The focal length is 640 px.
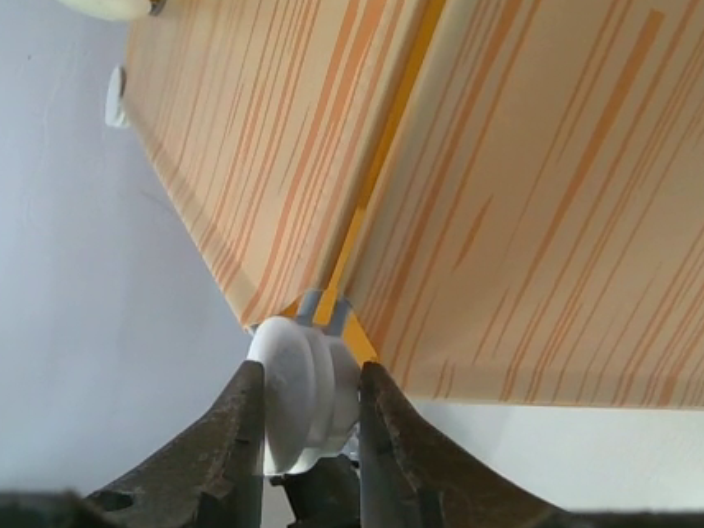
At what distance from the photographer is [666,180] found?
0.175 m

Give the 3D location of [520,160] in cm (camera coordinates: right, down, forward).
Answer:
(4.0, -2.5, 15.7)

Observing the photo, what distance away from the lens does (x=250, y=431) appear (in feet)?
0.337

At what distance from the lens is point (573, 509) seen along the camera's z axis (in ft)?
1.483

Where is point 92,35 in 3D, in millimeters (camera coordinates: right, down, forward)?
(-237, -209, 586)

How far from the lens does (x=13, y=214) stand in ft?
1.978

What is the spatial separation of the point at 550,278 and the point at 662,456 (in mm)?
290

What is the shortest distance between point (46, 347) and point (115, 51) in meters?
0.314

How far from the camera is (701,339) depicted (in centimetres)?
20.7

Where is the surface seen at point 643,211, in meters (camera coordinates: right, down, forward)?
(0.079, -0.014, 0.177)

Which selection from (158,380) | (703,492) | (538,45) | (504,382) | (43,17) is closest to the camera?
(538,45)

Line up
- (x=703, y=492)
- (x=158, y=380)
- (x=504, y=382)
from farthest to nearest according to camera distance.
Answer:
(x=158, y=380) → (x=703, y=492) → (x=504, y=382)

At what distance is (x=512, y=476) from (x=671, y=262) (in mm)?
358

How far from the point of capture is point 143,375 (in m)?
0.744

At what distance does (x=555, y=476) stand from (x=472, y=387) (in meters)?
0.336

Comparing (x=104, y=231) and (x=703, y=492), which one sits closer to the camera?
(x=703, y=492)

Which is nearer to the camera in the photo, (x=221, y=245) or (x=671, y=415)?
(x=221, y=245)

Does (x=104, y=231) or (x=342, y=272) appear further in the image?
(x=104, y=231)

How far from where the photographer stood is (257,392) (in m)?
0.122

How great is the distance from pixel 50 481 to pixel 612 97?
76.6 centimetres

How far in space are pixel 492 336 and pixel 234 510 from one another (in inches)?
4.42

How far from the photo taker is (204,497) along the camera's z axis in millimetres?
73

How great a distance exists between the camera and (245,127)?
0.209m
